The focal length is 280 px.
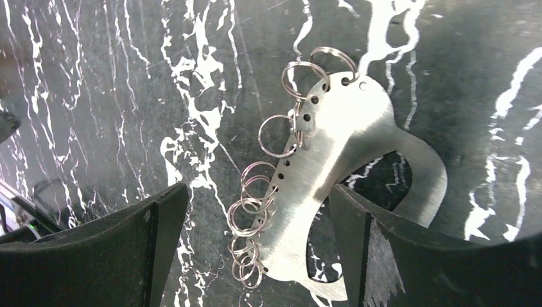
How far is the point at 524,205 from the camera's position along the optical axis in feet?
0.364

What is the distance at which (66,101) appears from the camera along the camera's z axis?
0.273 meters

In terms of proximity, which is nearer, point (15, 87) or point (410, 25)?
point (410, 25)

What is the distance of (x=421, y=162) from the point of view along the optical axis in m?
0.125

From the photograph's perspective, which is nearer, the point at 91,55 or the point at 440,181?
the point at 440,181

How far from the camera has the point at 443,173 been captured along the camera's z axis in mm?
122

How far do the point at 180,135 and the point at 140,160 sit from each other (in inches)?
2.48

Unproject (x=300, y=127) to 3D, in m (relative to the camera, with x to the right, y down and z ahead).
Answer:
(0.016, -0.014, 0.151)

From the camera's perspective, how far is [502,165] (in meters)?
0.110

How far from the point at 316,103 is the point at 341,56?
2.5 cm

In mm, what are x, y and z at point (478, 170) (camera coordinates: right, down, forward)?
(87, 7, 115)

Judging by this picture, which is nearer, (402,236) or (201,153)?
(402,236)

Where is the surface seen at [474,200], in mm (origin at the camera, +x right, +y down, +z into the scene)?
(88, 20, 120)

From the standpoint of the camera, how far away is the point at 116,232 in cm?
8.2

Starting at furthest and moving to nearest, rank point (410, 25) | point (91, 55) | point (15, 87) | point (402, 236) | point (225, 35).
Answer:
point (15, 87)
point (91, 55)
point (225, 35)
point (410, 25)
point (402, 236)

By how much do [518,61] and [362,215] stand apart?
0.078m

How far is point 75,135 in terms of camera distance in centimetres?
28.7

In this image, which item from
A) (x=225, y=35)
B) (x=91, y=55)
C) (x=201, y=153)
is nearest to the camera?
(x=225, y=35)

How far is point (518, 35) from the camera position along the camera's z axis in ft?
0.317

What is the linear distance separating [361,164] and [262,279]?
0.125 metres

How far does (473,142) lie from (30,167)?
50.2 cm

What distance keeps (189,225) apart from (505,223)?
20.8 cm

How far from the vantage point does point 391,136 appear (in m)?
0.129
